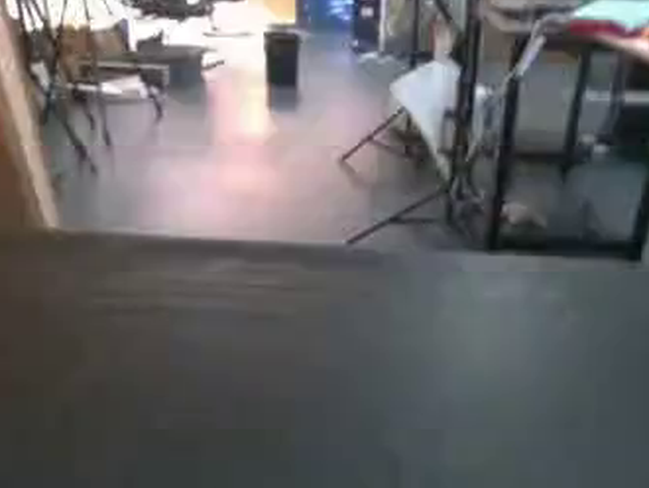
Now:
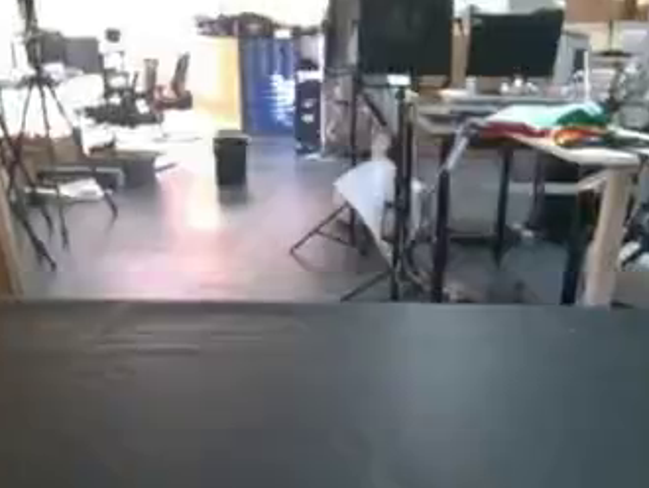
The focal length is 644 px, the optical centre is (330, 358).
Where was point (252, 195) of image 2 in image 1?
[303, 98]
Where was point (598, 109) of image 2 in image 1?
out of view
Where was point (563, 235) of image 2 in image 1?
[641, 153]
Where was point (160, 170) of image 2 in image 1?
[208, 67]
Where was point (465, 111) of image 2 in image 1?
[543, 5]
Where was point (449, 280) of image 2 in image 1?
[509, 201]
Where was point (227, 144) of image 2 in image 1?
[278, 40]
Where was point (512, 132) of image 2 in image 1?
[598, 32]
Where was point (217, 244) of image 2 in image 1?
[263, 152]
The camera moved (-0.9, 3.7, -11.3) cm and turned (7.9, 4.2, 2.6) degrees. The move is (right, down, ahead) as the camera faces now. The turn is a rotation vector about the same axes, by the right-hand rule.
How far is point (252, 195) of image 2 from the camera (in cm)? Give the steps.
In image 1: (303, 98)
Lens distortion: small
Corrected for the turn = (303, 98) rotated by (-7.9, -4.2, -2.6) degrees = (248, 198)
Disparity in x = 248 - 252 = -4 px, too small to triangulate
Depth ≈ 485.5 cm
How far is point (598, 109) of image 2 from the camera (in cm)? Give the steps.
In image 1: out of view, so can't triangulate
Depth ≈ 174.6 cm
